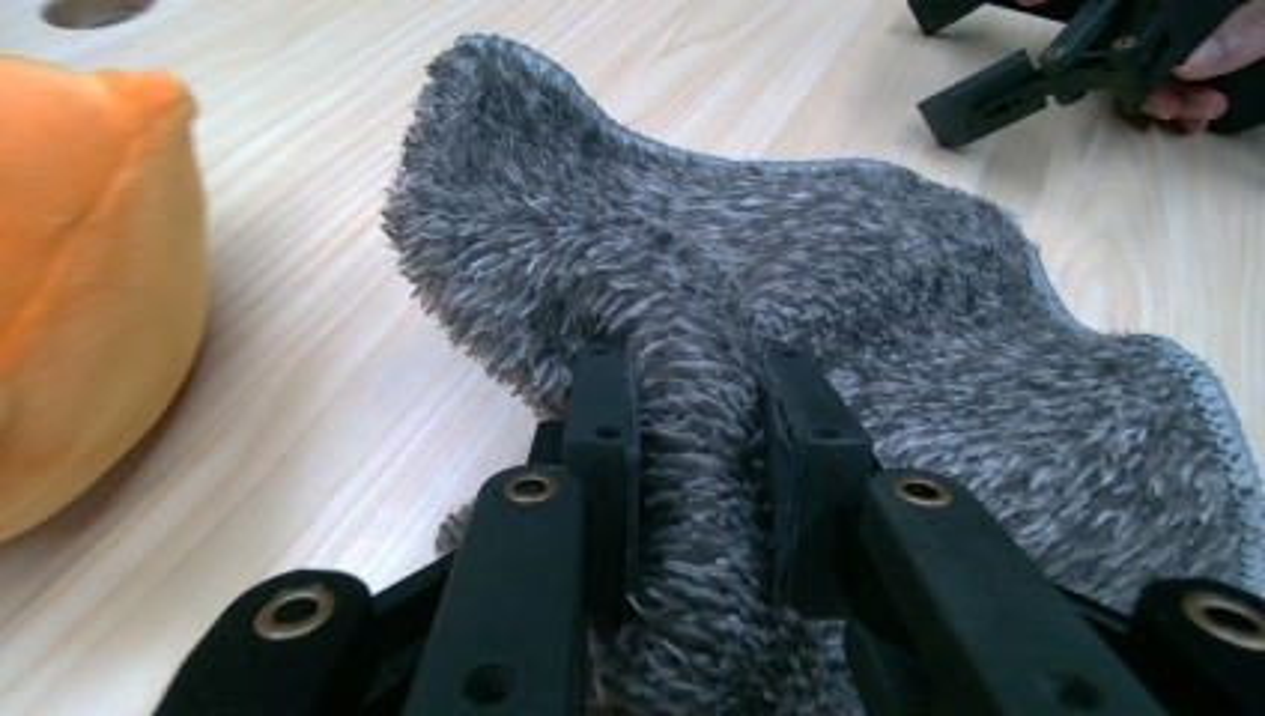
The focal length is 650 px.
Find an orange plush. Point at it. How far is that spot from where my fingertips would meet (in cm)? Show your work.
Where the fingertips would meet: at (687, 401), depth: about 11.4 cm
Orange plush: at (102, 204), depth: about 13.7 cm
Ahead = object depth - fingertip depth = 13.7 - 11.4 = 2.3 cm
Right of the fingertips: about -12.3 cm
Down from the fingertips: about -4.0 cm
Straight-line distance = sqrt(ahead^2 + right^2 + down^2) = sqrt(2.3^2 + (-12.3)^2 + (-4.0)^2) = 13.1 cm
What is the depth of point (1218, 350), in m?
0.208
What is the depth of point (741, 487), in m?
0.092
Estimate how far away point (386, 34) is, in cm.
31.1
